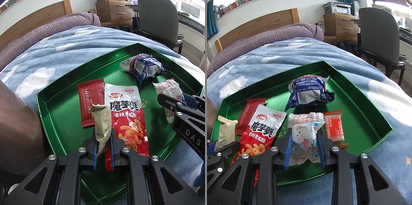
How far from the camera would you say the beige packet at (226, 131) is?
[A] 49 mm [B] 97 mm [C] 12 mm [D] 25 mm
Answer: [B] 97 mm
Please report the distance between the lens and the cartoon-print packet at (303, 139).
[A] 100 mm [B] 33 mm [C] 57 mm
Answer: [A] 100 mm
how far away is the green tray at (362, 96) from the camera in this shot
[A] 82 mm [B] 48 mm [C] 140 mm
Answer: [C] 140 mm
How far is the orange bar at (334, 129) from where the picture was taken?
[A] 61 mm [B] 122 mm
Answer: [B] 122 mm
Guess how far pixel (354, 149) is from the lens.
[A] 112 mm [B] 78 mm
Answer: [A] 112 mm
